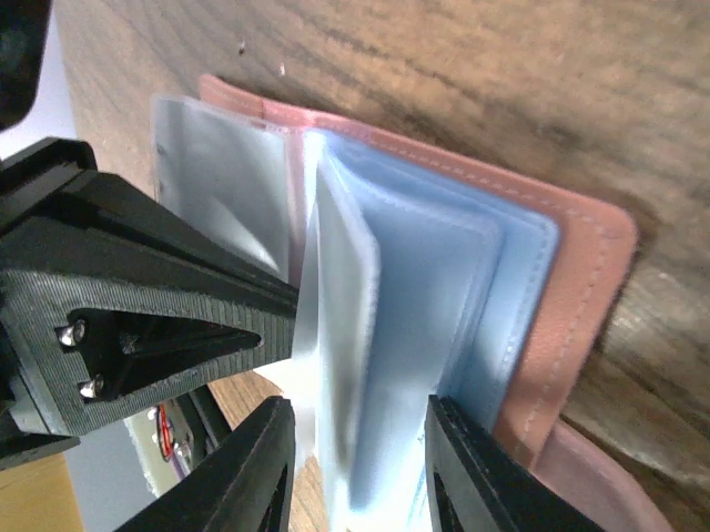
camera range to pixel (250, 452): 7 cm.
pixel (134, 141) or pixel (487, 409) farther away: Pixel (134, 141).
far object pixel (163, 242) vs pixel (566, 417): Pixel (163, 242).
farthest of pixel (249, 357) and pixel (571, 417): Pixel (249, 357).
spatial distance pixel (134, 141) to pixel (566, 417): 29 cm.
